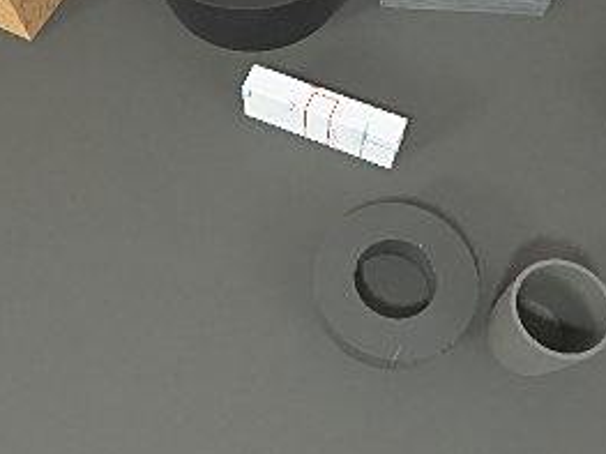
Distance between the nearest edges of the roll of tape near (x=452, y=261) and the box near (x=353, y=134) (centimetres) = 2.4
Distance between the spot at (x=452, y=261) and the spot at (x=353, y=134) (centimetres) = 6.7
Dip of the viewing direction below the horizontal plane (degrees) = 69
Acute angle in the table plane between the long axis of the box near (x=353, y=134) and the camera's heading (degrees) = 69
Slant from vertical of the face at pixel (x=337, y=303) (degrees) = 89
